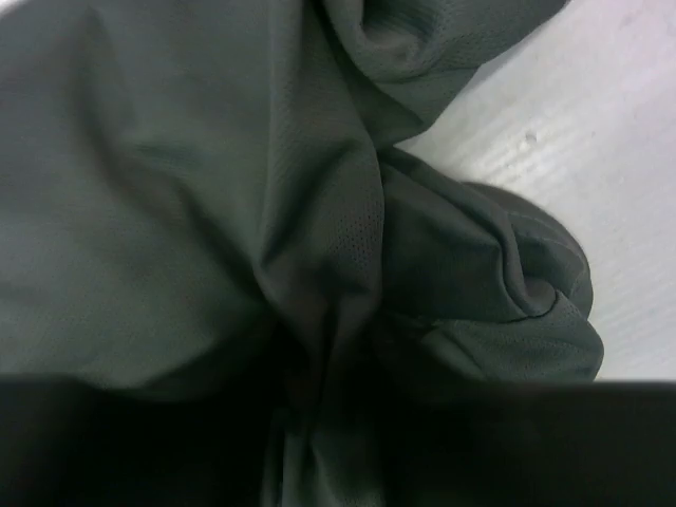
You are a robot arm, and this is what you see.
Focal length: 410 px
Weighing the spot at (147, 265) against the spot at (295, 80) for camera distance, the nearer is the spot at (295, 80).
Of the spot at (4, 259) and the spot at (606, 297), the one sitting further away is the spot at (4, 259).
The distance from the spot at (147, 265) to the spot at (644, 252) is 178 millimetres.
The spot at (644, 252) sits 136 millimetres from the camera.
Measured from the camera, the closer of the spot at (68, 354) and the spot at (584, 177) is the spot at (584, 177).
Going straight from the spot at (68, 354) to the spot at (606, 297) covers 217 millimetres.
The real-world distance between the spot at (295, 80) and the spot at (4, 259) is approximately 143 millimetres.
